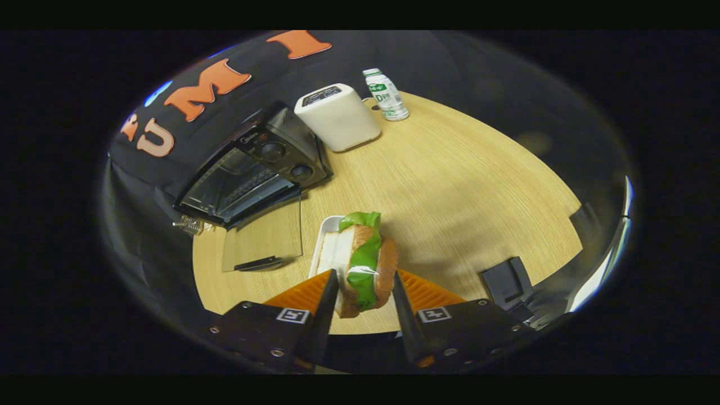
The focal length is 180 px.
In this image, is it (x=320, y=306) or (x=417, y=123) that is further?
(x=417, y=123)

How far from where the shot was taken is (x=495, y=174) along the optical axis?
9.53 inches

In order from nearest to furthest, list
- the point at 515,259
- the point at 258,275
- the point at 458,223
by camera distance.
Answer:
the point at 515,259 → the point at 458,223 → the point at 258,275

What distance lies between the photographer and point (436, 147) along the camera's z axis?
1.016ft

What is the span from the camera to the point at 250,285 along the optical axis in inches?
12.44

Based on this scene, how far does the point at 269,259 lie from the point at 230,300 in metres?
0.249

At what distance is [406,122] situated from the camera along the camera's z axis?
36.9cm

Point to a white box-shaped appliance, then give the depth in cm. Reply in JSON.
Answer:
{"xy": [337, 115], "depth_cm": 29.5}

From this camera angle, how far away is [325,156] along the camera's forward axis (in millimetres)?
387

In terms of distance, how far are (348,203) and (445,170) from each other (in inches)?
6.99

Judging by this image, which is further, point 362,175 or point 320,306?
point 362,175

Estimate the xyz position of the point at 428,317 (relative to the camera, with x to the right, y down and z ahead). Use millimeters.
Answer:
(29, 57, 68)

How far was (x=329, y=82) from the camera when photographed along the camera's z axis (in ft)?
1.592

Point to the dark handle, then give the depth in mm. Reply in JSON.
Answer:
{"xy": [256, 263], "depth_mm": 284}

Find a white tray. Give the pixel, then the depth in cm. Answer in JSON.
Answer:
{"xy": [327, 226], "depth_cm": 27.3}

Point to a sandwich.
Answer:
(364,247)

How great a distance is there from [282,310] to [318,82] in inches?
27.74

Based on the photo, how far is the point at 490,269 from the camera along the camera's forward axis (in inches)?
6.96

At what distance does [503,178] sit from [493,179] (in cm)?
2.0

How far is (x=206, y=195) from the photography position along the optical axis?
0.344m

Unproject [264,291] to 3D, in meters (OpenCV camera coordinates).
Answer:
(-0.201, 0.187, 0.293)

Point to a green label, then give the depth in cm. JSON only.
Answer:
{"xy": [386, 94], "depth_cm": 32.1}

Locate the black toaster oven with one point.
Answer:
(256,166)
